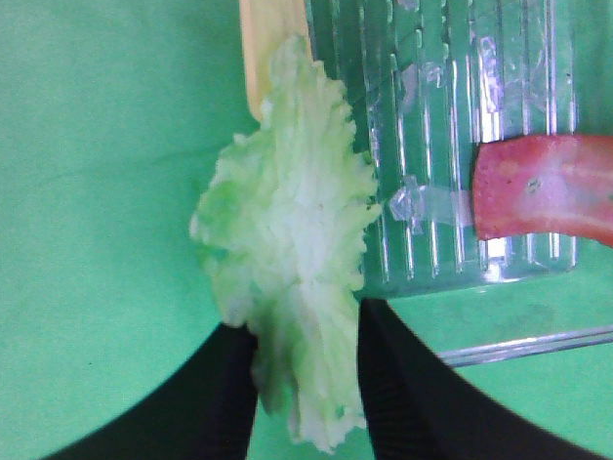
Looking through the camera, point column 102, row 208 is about 8 in away.
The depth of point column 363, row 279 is 8 in.
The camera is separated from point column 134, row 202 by 8 in.
